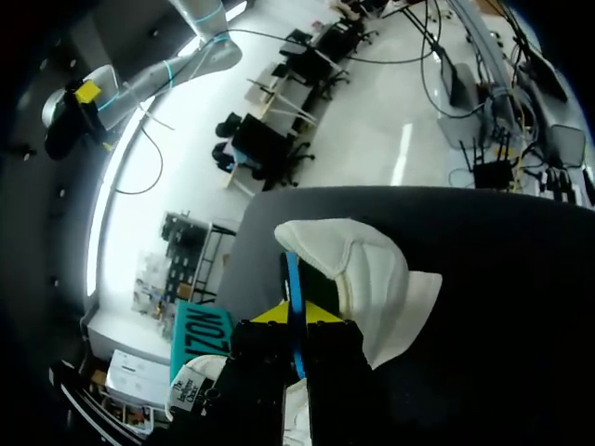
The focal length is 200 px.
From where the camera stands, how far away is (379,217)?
0.201 meters

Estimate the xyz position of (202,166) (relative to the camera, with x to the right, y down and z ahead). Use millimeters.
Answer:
(-1460, -932, 2632)

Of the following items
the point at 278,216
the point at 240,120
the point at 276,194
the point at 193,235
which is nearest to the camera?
the point at 278,216

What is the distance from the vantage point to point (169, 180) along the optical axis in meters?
2.439

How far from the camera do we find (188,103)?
232.2cm

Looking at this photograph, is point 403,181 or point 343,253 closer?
point 343,253

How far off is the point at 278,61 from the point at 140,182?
3.205 m

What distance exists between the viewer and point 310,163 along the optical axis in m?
2.223

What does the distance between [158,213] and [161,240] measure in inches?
16.38

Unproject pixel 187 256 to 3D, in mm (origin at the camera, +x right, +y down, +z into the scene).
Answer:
(-1487, 387, 2318)

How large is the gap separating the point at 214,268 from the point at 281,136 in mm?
2219

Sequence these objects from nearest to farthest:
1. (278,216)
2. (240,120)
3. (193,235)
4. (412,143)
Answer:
(278,216), (412,143), (240,120), (193,235)

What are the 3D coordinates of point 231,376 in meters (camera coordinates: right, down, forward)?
(-0.025, 0.056, 0.055)

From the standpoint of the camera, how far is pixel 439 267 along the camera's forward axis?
0.417ft

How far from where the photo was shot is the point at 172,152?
93.97 inches

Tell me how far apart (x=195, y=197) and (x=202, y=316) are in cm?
265.8

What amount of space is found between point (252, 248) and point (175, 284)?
8.088ft

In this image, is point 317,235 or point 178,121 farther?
point 178,121

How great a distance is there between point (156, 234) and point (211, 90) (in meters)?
2.491

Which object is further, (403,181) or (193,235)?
(193,235)

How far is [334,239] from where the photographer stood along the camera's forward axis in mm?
110

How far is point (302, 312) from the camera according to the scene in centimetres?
10.0

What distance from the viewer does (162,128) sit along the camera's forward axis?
7.310 feet
